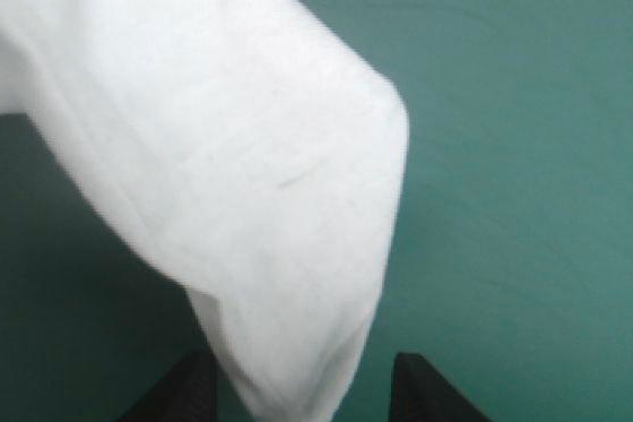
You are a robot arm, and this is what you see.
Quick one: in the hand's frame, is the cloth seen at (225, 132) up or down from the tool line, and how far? 0.053 m up
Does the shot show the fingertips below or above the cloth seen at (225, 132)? below
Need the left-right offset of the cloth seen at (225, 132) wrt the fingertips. 0.017 m left
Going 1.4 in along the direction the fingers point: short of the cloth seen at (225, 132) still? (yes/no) no
